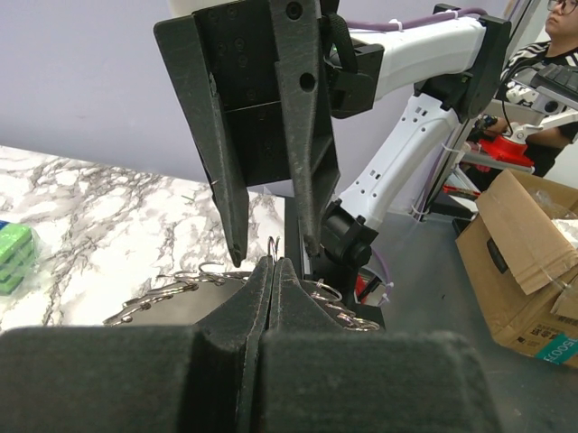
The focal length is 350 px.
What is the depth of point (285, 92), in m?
0.164
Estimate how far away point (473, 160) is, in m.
1.294
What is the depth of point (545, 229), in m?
0.514
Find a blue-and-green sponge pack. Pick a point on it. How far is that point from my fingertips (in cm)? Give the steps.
Where the fingertips would meet: at (276, 265), depth ≈ 14.9 cm
Blue-and-green sponge pack: at (16, 236), depth ≈ 45.6 cm
Forward = object depth - fingertip depth = 45.6 - 14.9 = 30.7 cm
Right of the fingertips ≈ -35.2 cm
Down from the fingertips ≈ 0.2 cm
Total distance = √(forward² + right² + down²) = √(30.7² + (-35.2)² + 0.2²) = 46.7 cm
